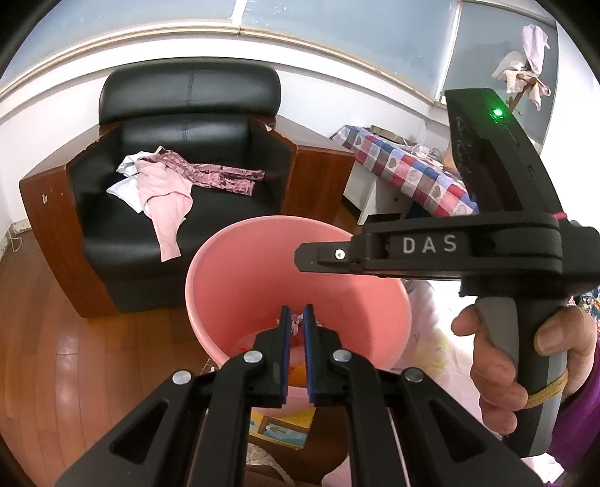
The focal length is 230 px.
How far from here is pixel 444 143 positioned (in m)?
1.426

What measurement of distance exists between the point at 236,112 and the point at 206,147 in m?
0.200

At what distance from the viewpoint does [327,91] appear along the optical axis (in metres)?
1.090

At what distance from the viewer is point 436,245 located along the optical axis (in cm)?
7.1

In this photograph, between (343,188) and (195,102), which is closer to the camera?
(343,188)

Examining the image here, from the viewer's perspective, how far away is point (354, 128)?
48.86 inches

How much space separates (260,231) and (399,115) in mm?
1693

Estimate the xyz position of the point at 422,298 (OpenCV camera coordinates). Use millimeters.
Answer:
(181, 64, 298)

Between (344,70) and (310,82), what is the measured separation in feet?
0.712

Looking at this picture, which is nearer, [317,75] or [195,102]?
[195,102]

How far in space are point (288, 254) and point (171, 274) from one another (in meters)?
0.372

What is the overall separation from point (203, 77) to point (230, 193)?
0.573 metres

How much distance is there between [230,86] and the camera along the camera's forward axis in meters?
0.734

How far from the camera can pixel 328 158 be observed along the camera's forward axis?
21.39 inches

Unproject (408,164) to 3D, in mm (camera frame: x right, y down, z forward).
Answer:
(525, -433, 957)

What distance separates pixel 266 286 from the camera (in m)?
0.333

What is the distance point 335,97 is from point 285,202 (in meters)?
1.000

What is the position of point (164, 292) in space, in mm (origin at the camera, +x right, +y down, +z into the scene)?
(-398, 113, 601)

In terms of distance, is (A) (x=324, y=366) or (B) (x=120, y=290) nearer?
(A) (x=324, y=366)

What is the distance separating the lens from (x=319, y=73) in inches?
38.92

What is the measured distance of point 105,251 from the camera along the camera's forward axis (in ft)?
1.341

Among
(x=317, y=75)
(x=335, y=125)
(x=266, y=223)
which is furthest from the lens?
(x=335, y=125)

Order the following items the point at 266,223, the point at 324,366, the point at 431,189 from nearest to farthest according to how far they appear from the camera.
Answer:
1. the point at 324,366
2. the point at 266,223
3. the point at 431,189
